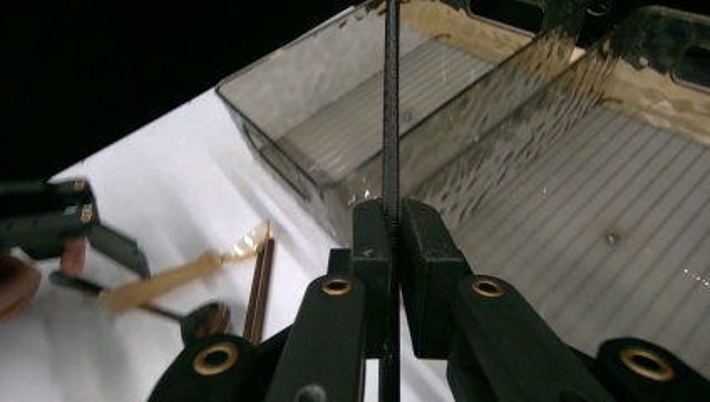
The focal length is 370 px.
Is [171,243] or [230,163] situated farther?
[230,163]

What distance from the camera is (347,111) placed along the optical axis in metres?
0.353

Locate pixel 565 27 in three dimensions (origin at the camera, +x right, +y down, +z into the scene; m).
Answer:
(0.155, -0.127, 0.266)

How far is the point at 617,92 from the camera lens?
293mm

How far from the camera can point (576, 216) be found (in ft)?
0.802

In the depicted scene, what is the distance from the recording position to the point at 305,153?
33.0 cm

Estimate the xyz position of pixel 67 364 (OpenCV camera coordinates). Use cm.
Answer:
(-19.6, 11.2, 24.8)

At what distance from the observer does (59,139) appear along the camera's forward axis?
44.5 centimetres

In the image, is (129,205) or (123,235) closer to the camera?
(123,235)

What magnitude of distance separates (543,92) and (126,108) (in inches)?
19.41

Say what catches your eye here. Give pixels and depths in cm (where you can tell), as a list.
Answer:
- gold-coloured utensil (188, 267): 26.2 cm
- chopstick (389, 101)

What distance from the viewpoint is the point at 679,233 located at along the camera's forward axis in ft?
0.740

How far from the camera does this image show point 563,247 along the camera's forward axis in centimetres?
23.4

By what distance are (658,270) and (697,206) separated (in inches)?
2.33

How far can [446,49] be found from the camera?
0.387 meters

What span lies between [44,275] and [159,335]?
5.30 inches

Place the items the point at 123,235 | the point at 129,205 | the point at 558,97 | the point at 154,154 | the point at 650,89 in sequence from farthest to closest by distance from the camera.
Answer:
the point at 154,154 > the point at 129,205 > the point at 650,89 > the point at 558,97 > the point at 123,235

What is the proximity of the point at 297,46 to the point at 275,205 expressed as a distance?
5.38 inches
